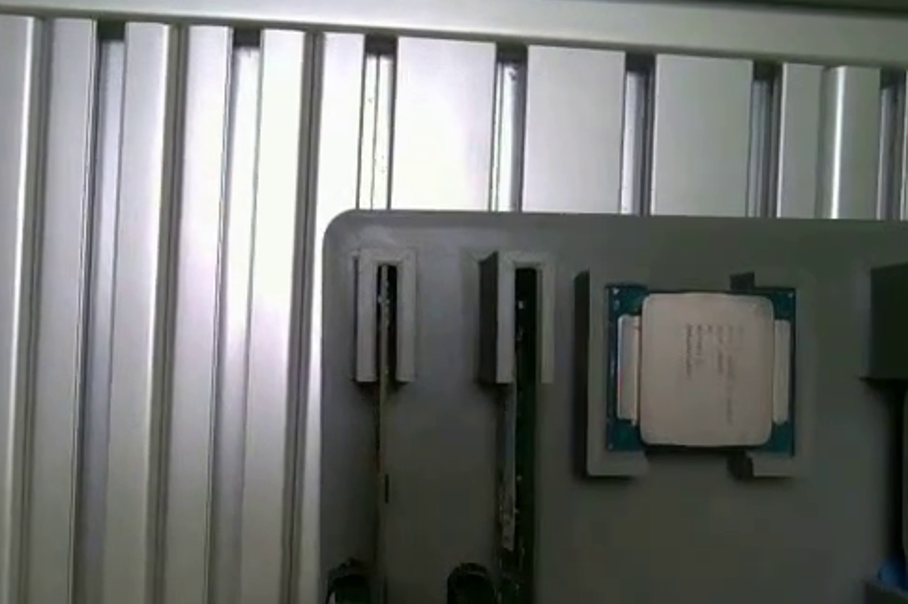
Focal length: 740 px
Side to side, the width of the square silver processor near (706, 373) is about 39 millimeters.
